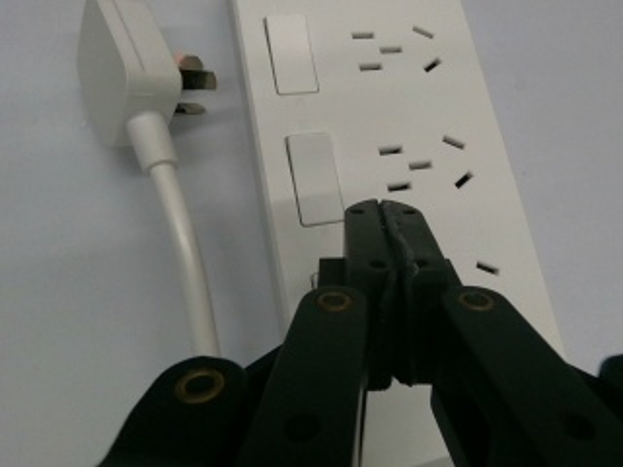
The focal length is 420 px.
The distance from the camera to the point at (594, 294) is 0.16 m.
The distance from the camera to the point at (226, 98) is 0.16 m.
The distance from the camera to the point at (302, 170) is 0.13 m.
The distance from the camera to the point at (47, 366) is 0.13 m.
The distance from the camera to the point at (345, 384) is 0.06 m.
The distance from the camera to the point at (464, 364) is 0.06 m.
